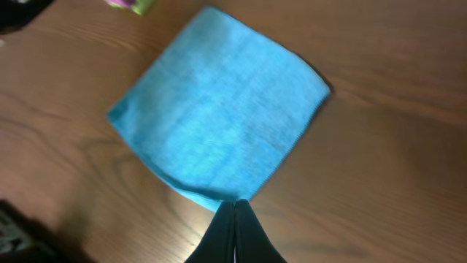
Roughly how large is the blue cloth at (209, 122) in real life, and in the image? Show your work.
Physical span ~ 28.9 cm
Edges: (160, 178), (278, 45)
Span in the image = sqrt((278 - 160)**2 + (178 - 45)**2) = 178 px
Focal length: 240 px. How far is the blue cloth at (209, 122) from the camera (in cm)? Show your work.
Depth = focal length * physical span / span in the image = 240 * 28.9 / 178 = 39.0 cm
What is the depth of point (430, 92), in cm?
30.2
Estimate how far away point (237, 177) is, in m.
0.345
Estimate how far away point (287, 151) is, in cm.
33.5
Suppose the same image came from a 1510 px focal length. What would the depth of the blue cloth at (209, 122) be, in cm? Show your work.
Depth = focal length * physical span / span in the image = 1510 * 28.9 / 178 = 245.2 cm
